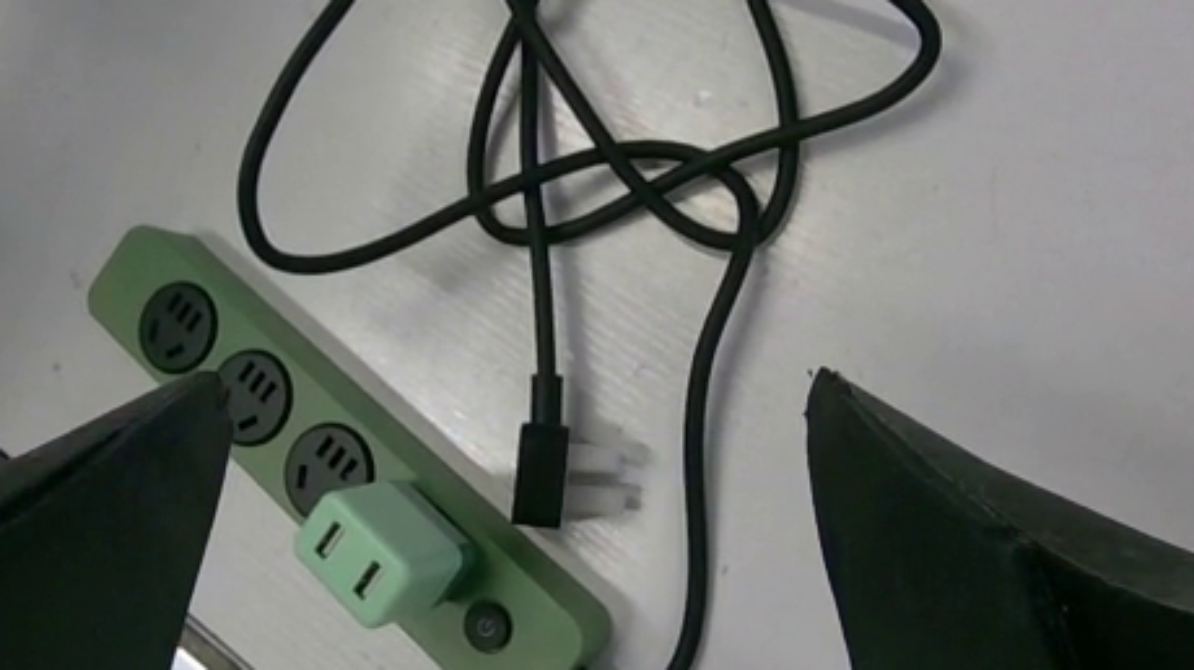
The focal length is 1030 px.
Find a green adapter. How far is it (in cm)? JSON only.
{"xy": [377, 557], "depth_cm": 30.7}
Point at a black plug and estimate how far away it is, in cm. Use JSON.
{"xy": [546, 447], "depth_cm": 34.4}
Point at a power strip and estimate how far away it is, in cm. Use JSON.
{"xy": [206, 349], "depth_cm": 39.7}
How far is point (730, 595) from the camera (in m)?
0.35
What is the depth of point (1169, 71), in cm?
32.9
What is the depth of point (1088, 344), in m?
0.32
